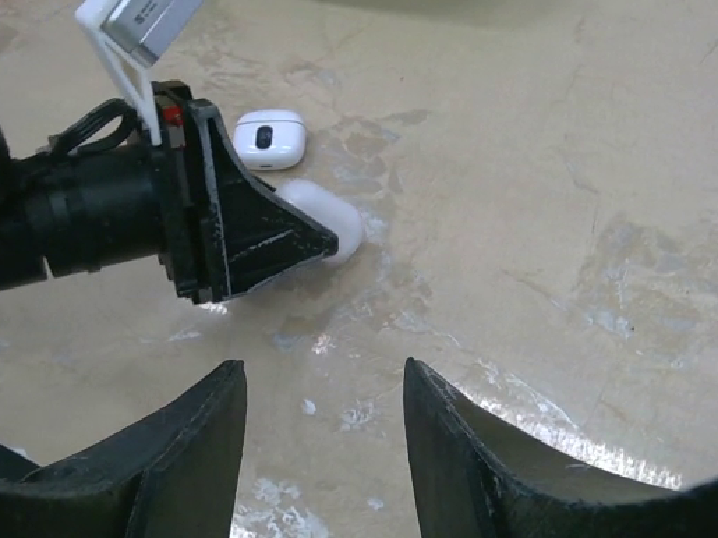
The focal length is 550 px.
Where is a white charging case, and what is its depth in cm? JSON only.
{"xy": [268, 137], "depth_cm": 38.9}
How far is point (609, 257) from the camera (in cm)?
34.5
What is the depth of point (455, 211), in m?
0.372
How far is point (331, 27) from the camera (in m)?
0.441
